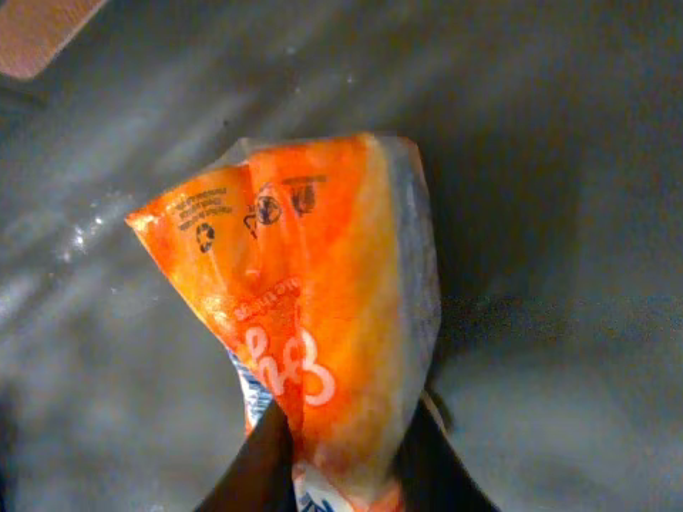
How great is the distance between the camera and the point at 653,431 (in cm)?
8.7

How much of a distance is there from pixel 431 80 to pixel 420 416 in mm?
65

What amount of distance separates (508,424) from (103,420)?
106 millimetres

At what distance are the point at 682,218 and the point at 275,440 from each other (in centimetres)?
8.3

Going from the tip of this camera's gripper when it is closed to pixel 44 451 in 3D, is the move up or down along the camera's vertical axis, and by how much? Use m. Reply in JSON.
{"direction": "down", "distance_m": 0.023}

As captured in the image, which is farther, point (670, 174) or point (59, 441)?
point (59, 441)

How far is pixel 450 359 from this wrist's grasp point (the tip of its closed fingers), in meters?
0.025

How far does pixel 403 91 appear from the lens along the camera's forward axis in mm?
94

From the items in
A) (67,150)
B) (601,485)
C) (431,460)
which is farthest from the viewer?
(67,150)

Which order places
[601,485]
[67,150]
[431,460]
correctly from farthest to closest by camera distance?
[67,150], [601,485], [431,460]

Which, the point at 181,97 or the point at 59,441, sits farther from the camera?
the point at 59,441

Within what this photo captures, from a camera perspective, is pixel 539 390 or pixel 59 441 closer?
pixel 539 390

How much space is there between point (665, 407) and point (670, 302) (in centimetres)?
2.0

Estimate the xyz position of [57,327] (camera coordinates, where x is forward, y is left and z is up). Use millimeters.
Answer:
(128, 78, -20)

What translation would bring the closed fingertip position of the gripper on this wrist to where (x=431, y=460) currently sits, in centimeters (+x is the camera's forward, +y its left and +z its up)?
(-3.0, -1.1, 0.5)

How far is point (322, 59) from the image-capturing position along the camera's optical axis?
0.323 feet

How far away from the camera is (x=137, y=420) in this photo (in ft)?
0.406

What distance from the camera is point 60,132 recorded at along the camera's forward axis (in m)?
0.118

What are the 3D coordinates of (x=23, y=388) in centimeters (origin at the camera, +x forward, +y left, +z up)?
(13.4, 9.1, -3.8)

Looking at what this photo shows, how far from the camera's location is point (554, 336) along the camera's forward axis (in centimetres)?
9.2

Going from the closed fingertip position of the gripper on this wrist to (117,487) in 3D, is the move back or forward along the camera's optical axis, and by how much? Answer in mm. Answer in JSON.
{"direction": "forward", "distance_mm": 33}

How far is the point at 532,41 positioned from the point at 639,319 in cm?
5.7

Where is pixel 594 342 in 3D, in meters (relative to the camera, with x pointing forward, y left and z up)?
(0.090, -0.050, -0.017)

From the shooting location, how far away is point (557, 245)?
0.296 feet

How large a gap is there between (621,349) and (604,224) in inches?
0.97

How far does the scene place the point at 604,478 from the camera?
0.091 m

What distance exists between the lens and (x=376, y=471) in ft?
0.250
